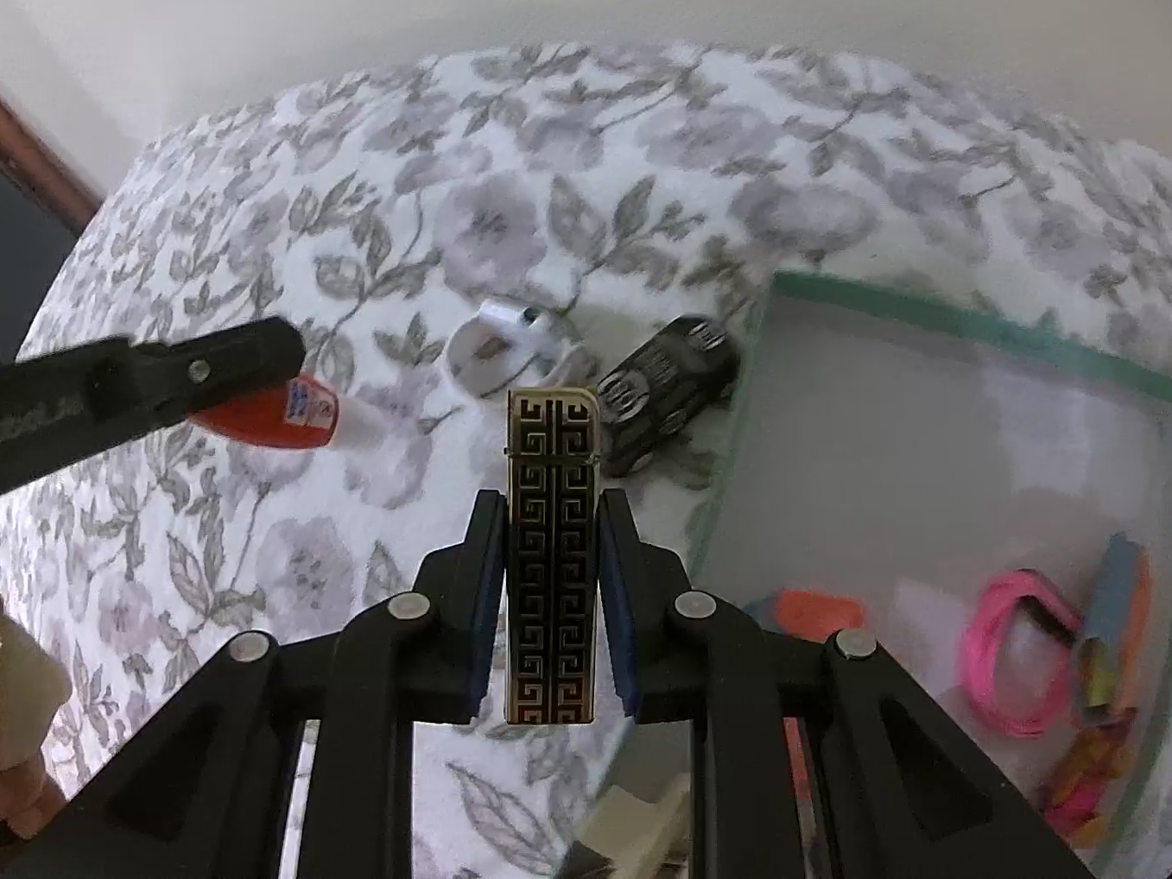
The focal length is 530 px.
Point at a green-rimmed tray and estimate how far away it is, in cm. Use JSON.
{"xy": [967, 319], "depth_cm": 15.5}
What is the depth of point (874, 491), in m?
0.162
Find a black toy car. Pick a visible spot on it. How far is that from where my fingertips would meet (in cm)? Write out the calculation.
Where the fingertips would meet: at (547, 512), depth ~ 12.9 cm
Black toy car: at (665, 388), depth ~ 18.1 cm
Ahead = object depth - fingertip depth = 18.1 - 12.9 = 5.2 cm
Right of the fingertips ~ 4.1 cm
Down from the fingertips ~ -2.8 cm
Total distance = sqrt(ahead**2 + right**2 + down**2) = sqrt(5.2**2 + 4.1**2 + (-2.8)**2) = 7.2 cm
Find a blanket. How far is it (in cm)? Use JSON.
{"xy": [447, 190], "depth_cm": 28.4}
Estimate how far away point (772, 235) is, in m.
0.223
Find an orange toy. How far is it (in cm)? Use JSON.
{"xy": [816, 617], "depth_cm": 13.4}
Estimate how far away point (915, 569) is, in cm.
14.5
